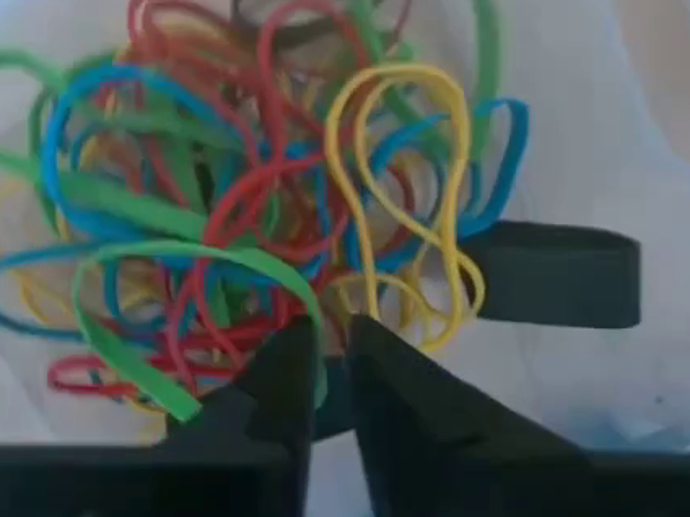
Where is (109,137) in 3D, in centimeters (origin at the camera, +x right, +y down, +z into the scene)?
(-6.4, -3.3, 13.5)

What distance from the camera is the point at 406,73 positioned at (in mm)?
145

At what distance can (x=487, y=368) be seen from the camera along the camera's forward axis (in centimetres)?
18.6

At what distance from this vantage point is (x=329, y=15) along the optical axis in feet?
0.495

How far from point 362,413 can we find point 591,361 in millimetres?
131

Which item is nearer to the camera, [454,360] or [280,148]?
[280,148]

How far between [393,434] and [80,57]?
131mm

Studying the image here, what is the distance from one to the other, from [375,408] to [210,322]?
6.2 cm

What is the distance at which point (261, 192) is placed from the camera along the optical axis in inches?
5.26

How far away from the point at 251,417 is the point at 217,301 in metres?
0.078

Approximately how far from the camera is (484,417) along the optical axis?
0.066 meters

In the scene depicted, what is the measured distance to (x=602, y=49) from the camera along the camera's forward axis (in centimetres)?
17.6

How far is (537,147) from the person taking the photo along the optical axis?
176mm

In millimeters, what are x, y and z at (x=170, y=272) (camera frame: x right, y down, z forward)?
(-47, 4, 136)

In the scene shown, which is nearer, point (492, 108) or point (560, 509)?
point (560, 509)

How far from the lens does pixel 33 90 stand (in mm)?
137
